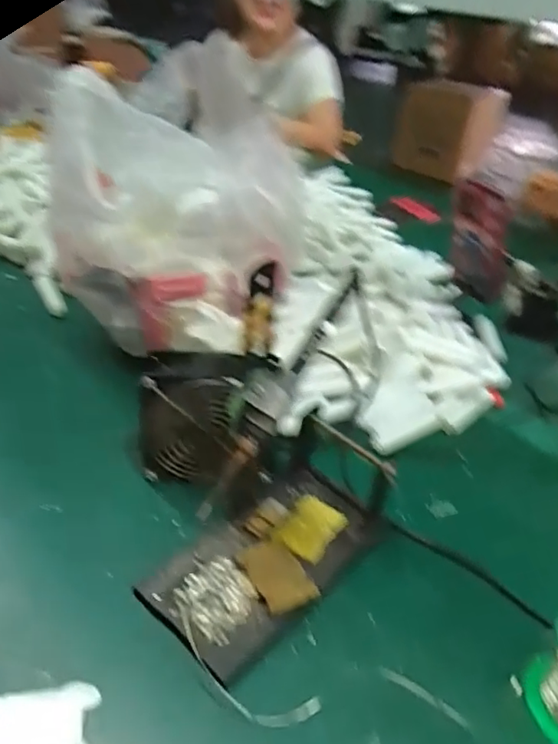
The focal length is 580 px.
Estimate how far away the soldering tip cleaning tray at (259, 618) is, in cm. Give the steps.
Endpoints: (181, 643), (339, 489)
Physical size ≈ 17.7 cm
Apparent size = sqrt((339 - 181)^2 + (643 - 489)^2) = 221 px
Distance from the camera = focal length * physical size / apparent size = 580 * 17.7 / 221 = 46.5 cm
